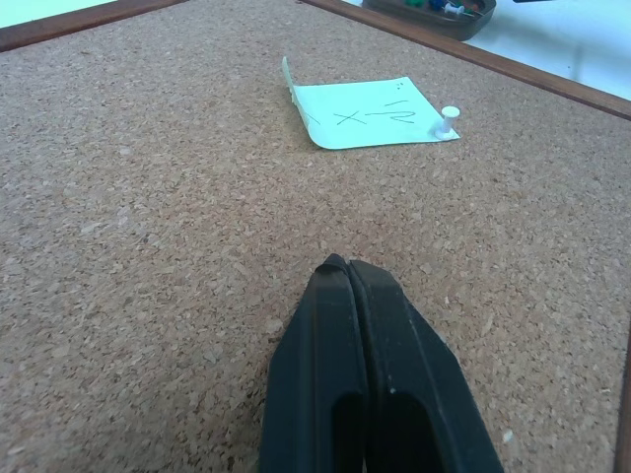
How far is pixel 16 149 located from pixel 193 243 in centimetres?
7.5

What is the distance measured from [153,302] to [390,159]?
0.10 meters

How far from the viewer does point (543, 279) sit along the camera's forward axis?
0.381ft

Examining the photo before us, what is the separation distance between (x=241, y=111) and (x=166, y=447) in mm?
123

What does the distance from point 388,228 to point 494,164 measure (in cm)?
6.1

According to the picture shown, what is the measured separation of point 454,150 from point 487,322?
0.257ft

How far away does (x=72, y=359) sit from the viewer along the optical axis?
8.6 centimetres

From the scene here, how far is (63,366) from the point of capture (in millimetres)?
84

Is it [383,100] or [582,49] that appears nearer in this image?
[383,100]

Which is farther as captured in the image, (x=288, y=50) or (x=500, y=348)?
(x=288, y=50)

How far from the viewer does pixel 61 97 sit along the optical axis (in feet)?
0.49

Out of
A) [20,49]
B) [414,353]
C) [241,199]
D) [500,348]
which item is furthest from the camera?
[20,49]

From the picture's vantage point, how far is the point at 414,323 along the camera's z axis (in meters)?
0.07

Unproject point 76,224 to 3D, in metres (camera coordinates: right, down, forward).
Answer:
(-0.069, -0.005, 0.110)

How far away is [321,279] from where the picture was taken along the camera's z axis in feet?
0.29

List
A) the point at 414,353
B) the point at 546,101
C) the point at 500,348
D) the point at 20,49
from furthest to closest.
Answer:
the point at 546,101 > the point at 20,49 > the point at 500,348 > the point at 414,353

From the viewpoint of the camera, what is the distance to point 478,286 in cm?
11.2

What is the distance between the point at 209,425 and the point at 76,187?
0.09 metres

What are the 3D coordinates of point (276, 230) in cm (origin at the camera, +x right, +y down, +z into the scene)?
(-1.2, -0.3, 11.7)

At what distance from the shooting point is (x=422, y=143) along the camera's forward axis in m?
0.16

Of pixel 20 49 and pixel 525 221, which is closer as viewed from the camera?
pixel 525 221

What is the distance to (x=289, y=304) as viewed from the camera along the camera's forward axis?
0.10 metres

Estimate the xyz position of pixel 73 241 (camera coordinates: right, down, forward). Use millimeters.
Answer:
(-67, 1, 106)
